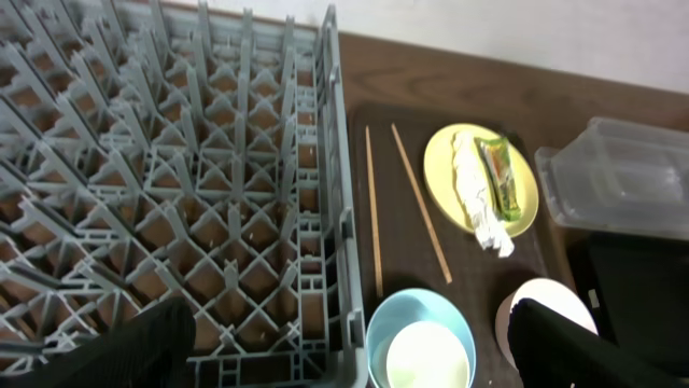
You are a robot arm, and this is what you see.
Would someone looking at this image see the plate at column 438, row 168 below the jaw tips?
no

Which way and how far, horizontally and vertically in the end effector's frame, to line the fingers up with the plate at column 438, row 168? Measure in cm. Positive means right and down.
[13, 12]

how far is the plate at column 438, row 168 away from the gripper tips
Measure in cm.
44

